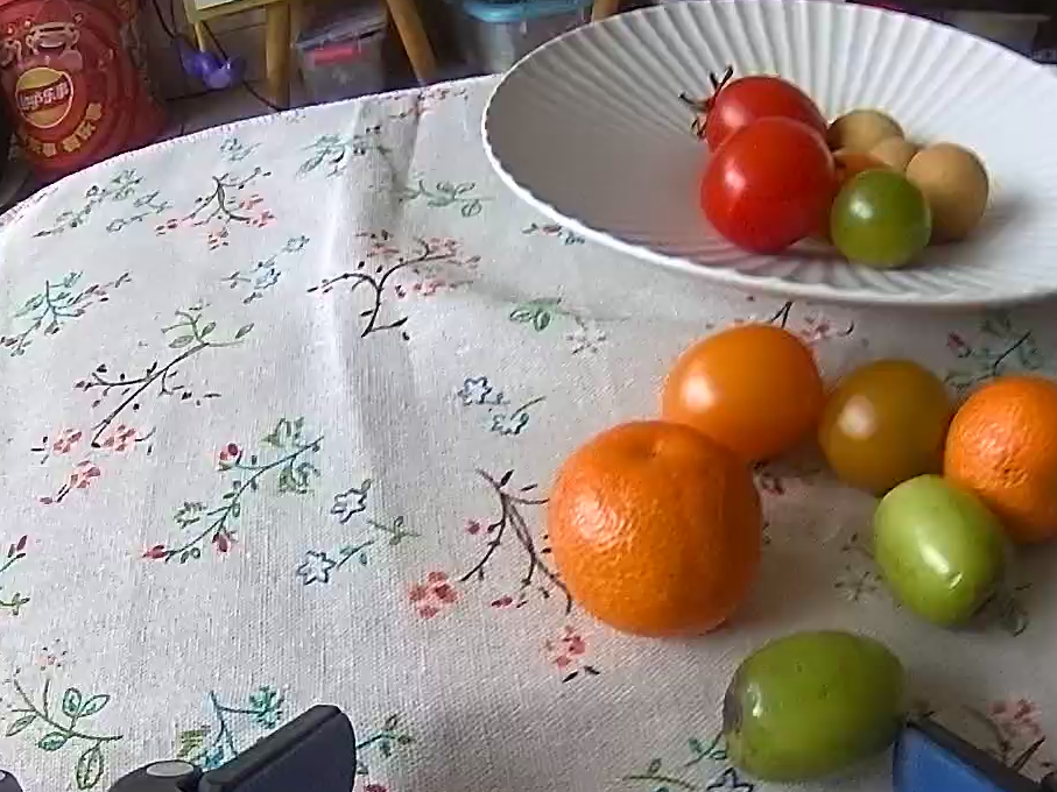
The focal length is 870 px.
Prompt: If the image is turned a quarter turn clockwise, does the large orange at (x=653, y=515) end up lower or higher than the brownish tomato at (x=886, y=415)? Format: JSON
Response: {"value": "higher"}

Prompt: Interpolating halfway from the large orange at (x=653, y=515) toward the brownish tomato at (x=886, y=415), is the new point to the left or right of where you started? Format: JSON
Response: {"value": "right"}

